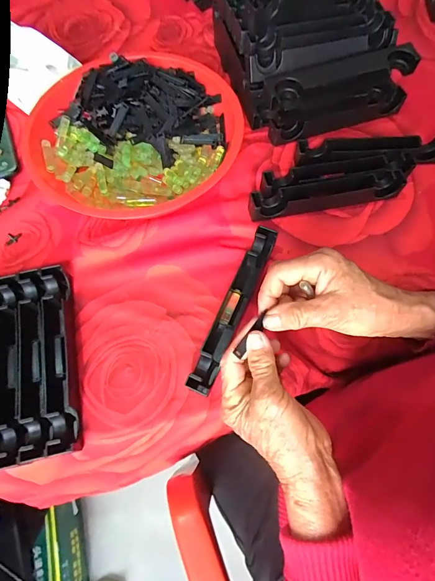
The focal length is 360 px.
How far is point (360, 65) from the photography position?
44.4 cm

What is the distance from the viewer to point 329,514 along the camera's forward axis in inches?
9.73

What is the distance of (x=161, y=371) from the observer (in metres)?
0.38

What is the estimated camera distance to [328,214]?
452 millimetres

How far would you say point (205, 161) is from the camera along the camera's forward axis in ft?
1.48

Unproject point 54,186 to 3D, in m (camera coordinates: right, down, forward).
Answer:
(-0.184, -0.118, 0.404)

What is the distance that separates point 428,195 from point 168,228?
1.125 ft

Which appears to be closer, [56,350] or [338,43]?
[56,350]

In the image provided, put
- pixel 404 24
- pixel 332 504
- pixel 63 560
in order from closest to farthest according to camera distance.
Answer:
pixel 332 504
pixel 404 24
pixel 63 560

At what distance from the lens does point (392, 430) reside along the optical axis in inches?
10.33

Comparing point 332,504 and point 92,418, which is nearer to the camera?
point 332,504

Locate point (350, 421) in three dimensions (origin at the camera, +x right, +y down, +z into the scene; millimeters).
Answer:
(120, 118, 321)

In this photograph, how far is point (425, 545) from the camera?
174 millimetres

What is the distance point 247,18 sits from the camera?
17.47 inches

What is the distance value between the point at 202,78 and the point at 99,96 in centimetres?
13.0

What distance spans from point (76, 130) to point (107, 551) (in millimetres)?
839

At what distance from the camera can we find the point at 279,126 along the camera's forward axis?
1.561ft

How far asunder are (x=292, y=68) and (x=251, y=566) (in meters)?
0.60

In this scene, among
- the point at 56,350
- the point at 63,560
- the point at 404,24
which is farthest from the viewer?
the point at 63,560

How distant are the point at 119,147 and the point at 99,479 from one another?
0.40 meters

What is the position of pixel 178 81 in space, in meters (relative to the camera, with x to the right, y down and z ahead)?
(-0.050, -0.264, 0.450)

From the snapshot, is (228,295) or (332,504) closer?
(332,504)

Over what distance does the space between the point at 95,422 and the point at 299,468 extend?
21.0 centimetres
